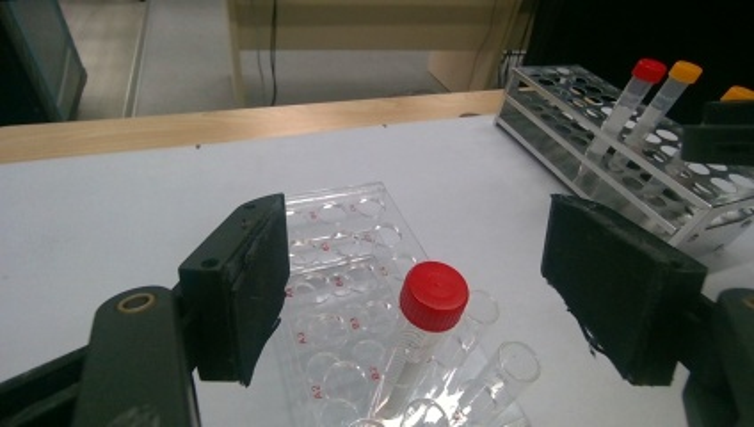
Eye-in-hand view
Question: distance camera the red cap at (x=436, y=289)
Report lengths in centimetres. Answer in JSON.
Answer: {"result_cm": 12.1}

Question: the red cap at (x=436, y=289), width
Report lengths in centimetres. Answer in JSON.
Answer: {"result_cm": 2.0}

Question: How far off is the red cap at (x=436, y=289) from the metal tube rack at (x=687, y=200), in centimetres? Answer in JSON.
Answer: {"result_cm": 28.5}

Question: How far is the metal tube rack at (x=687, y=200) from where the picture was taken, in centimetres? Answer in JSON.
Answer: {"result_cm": 29.6}

